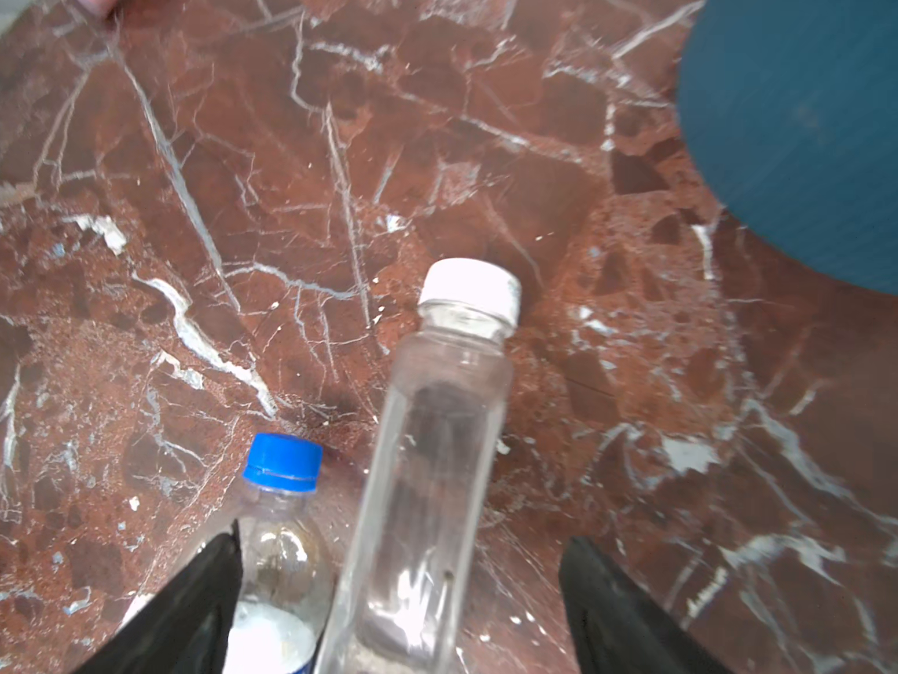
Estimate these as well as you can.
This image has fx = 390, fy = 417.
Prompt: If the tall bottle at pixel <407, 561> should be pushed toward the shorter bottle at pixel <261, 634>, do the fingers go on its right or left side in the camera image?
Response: right

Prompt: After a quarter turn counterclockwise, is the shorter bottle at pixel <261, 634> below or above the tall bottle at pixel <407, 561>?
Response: below

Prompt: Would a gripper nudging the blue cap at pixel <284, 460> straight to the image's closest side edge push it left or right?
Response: left

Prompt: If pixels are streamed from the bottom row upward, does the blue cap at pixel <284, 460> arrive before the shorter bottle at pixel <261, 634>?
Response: no

